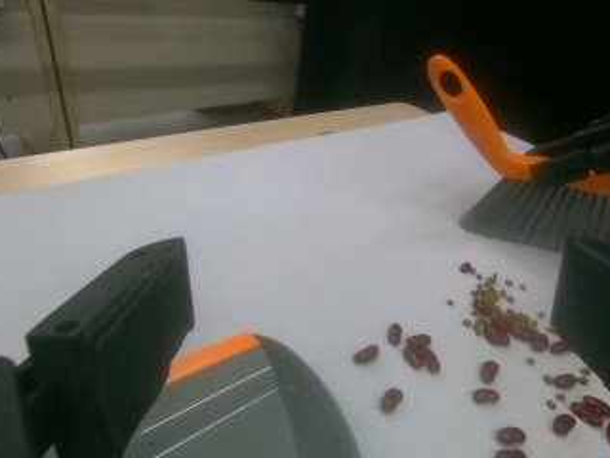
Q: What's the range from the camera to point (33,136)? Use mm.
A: Somewhere near 1285 mm.
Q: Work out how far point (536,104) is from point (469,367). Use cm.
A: It's about 82.6 cm.
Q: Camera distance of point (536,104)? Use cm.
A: The depth is 86.5 cm.
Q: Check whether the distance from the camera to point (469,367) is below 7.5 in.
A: Nope
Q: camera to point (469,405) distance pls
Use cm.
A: It's 21.9 cm away.
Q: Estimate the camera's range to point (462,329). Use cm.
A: That's 26.5 cm.
